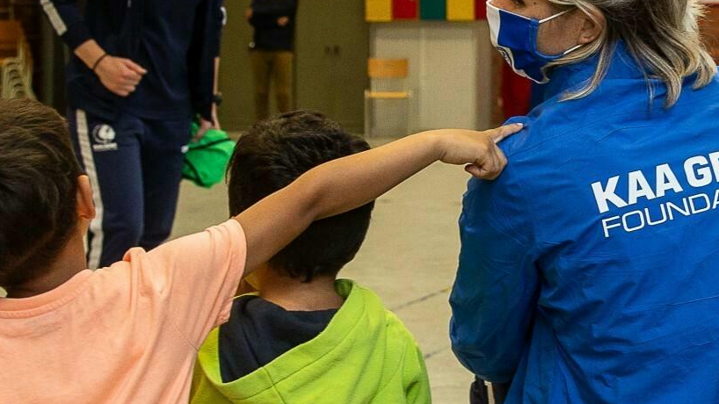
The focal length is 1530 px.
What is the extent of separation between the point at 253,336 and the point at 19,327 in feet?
0.98

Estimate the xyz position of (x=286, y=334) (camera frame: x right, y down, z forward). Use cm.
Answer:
(-8, 15, 177)

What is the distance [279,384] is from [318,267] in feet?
0.57

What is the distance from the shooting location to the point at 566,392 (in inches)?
69.9

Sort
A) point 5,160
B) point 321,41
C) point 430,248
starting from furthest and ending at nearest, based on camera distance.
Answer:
point 321,41
point 430,248
point 5,160

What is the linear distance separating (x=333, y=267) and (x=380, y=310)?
0.25 ft

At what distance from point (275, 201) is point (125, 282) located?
0.19 meters

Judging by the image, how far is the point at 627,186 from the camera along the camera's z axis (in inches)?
68.4

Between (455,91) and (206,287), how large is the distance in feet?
46.1

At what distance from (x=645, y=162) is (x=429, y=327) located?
12.1ft

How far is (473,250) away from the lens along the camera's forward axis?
1.82 m

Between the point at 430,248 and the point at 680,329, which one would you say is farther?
the point at 430,248

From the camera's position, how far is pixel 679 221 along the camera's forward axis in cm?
175

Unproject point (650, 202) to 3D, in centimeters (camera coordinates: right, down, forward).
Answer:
(33, 0, 174)

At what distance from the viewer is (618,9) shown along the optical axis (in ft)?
5.96

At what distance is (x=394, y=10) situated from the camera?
15.5 m

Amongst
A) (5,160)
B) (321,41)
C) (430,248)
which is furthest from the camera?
(321,41)

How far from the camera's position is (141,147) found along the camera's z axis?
181 inches

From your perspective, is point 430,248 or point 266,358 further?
point 430,248

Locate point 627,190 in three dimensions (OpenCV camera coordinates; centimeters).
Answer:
(31, -1, 174)

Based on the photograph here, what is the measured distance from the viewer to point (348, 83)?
15897 millimetres

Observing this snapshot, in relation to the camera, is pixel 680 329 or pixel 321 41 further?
pixel 321 41

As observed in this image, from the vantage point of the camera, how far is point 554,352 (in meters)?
1.81
